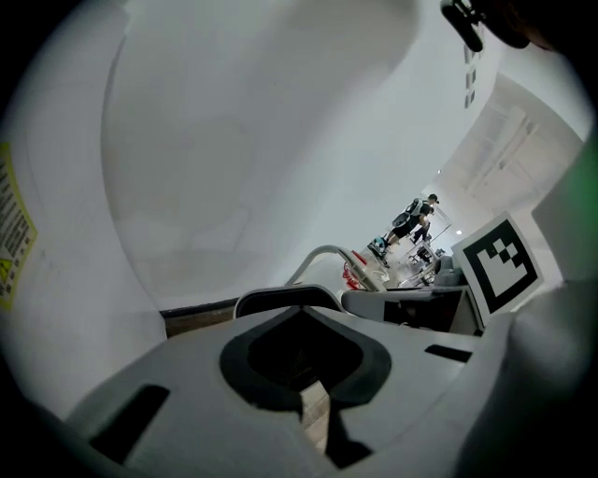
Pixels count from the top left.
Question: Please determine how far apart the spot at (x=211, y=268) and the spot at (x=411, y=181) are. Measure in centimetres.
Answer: 86.5

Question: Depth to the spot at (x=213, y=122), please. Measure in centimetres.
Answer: 12.5

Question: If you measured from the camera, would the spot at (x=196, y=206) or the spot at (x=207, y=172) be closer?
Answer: spot at (x=207, y=172)

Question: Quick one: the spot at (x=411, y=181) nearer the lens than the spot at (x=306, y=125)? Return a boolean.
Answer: false

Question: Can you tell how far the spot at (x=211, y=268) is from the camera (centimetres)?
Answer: 35.6

